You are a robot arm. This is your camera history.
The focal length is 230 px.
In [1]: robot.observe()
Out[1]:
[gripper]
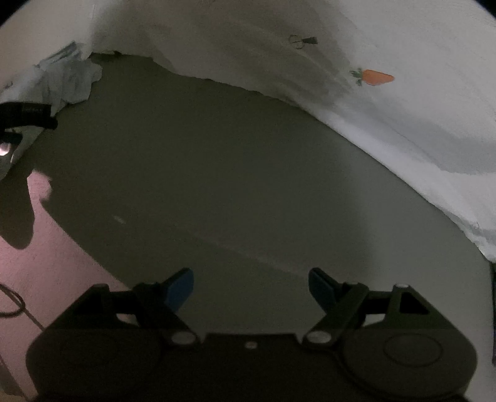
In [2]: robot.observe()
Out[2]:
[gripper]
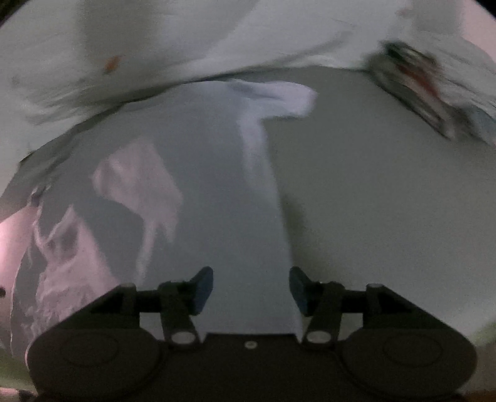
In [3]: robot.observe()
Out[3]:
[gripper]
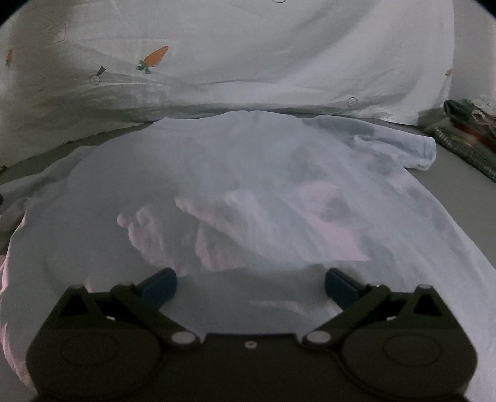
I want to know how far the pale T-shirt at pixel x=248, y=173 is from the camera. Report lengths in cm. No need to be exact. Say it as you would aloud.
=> twenty-six centimetres
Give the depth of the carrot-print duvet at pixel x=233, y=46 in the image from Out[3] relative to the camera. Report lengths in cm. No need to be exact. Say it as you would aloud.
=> thirty-five centimetres
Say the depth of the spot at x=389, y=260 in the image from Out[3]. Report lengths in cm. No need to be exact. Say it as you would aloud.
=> sixteen centimetres
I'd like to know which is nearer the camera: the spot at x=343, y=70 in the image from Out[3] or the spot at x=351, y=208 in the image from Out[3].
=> the spot at x=351, y=208 in the image from Out[3]
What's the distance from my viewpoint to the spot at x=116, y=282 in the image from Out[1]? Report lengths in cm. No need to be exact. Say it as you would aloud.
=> eighteen centimetres
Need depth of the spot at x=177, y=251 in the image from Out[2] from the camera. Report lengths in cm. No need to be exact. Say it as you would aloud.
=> twenty-six centimetres
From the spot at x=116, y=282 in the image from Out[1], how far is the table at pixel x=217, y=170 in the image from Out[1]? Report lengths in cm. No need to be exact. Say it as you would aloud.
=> seventeen centimetres
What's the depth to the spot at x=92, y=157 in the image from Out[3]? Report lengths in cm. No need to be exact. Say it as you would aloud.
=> thirty-one centimetres
